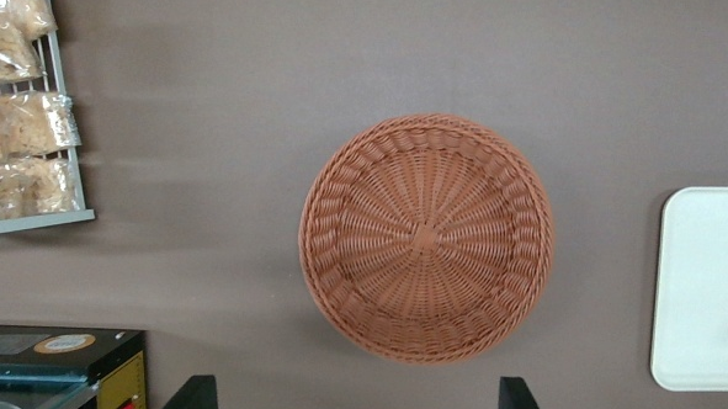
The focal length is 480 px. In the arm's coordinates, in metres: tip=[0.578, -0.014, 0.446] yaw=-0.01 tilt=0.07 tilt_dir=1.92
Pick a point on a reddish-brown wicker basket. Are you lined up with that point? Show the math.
Reddish-brown wicker basket: at (425, 235)
Spot straight below the gripper: (394, 236)
Offset right in the image ~ 0.039 m
Offset up in the image ~ 0.000 m
Image right, in the arm's axes = (cos(yaw), sin(yaw)) = (cos(-0.01), sin(-0.01)) = (1.000, -0.010)
Image up, in the arm's axes = (-sin(yaw), cos(yaw)) = (0.010, 1.000)
Move = offset right * image right + offset up * image up = 0.039 * (1.000, -0.010) + 0.000 * (0.010, 1.000) = (0.039, 0.000) m
Goal = tip + move = (0.578, -0.014) + (0.039, 0.000) = (0.617, -0.014) m
Length of the move = sqrt(0.039**2 + 0.000**2) = 0.039 m
Lined up (within 0.02 m)? 0.039 >= 0.02, so no
